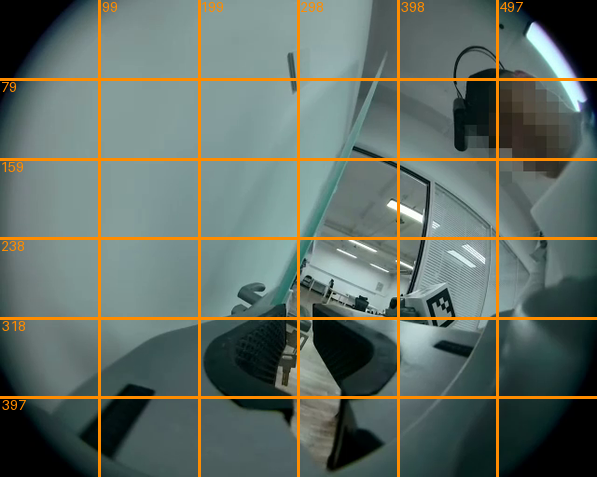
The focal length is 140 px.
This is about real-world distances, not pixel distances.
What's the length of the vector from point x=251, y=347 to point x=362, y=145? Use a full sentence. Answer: A string stretched from point x=251, y=347 to point x=362, y=145 would measure 60.7 in.
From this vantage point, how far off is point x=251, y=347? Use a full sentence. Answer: The z-distance from the camera to point x=251, y=347 is 2.4 in.
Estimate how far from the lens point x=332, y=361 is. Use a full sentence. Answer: In camera coordinates, point x=332, y=361 has a depth of 3.0 in.
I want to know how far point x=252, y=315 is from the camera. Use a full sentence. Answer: The distance from the camera to point x=252, y=315 is 3.0 in.
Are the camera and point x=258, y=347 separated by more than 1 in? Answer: yes
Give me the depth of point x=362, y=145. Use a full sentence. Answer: The camera is separated from point x=362, y=145 by 44.2 in.
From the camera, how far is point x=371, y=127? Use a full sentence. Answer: The depth at point x=371, y=127 is 45.5 in.
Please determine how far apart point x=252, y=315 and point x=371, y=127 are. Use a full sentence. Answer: Measured point to point, point x=252, y=315 and point x=371, y=127 are 71.1 in apart.
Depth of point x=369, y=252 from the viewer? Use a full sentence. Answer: Along the camera's viewing axis, point x=369, y=252 is 182.5 in out.
